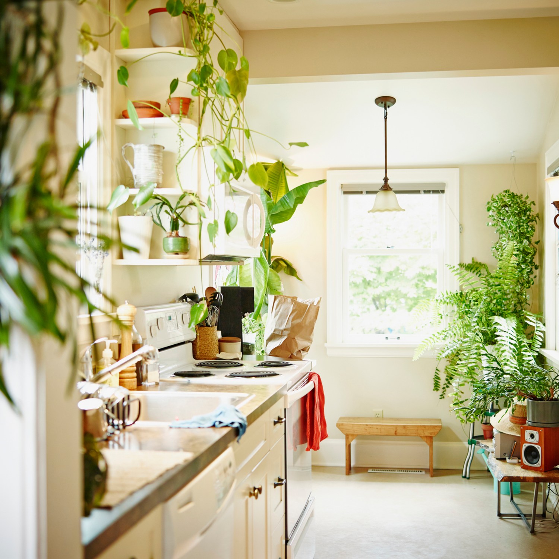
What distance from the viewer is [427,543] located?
3.25 meters

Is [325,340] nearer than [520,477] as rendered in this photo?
No

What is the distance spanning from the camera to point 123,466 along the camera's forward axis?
1270mm

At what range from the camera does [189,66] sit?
2.36 meters

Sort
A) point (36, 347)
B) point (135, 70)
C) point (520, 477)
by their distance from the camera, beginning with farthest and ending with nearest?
point (520, 477), point (135, 70), point (36, 347)

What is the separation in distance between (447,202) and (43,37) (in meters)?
4.20

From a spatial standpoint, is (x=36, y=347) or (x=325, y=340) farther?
(x=325, y=340)

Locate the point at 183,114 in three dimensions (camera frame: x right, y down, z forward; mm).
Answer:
(-369, -630, 2299)

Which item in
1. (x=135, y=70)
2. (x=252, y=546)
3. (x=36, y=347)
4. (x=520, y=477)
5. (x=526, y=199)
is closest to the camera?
(x=36, y=347)

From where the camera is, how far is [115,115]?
7.68 feet

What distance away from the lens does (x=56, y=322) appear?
0.85 meters

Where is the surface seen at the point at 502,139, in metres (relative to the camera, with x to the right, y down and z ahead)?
(1.58, -0.99, 4.23)

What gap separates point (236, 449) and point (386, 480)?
2869 millimetres

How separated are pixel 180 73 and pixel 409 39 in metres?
1.18

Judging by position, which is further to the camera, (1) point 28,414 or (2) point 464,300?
(2) point 464,300

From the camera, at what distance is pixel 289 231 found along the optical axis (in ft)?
15.8

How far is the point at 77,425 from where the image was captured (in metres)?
0.92

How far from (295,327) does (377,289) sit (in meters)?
1.76

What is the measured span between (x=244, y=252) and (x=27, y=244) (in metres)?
2.19

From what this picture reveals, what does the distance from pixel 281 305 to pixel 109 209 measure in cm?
135

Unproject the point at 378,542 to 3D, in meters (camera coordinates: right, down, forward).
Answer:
(0.54, 1.44, 3.29)

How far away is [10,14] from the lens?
75cm

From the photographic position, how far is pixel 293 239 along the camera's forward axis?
4824 millimetres
